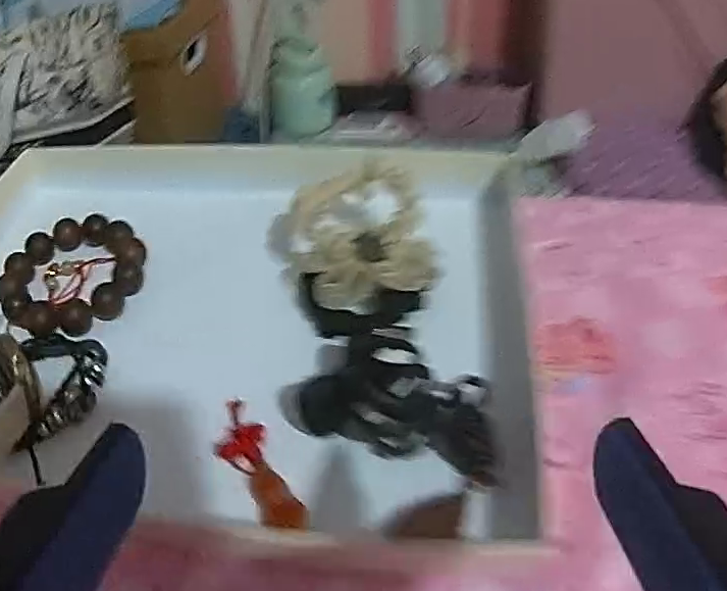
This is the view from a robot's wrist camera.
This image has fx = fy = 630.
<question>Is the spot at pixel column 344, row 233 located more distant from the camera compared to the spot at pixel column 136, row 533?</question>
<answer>Yes.</answer>
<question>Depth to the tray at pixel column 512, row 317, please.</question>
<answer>Around 29 centimetres.</answer>
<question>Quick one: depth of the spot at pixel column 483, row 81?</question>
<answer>Around 104 centimetres.</answer>
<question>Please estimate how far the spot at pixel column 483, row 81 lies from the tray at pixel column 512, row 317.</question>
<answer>Around 85 centimetres.</answer>
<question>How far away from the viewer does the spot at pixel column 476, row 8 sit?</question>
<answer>Around 101 centimetres.</answer>
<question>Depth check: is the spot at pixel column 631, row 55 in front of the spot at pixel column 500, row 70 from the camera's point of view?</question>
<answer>Yes.</answer>
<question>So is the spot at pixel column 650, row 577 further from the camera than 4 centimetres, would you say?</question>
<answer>Yes.</answer>
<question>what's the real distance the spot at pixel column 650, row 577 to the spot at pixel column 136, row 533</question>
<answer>Around 21 centimetres.</answer>
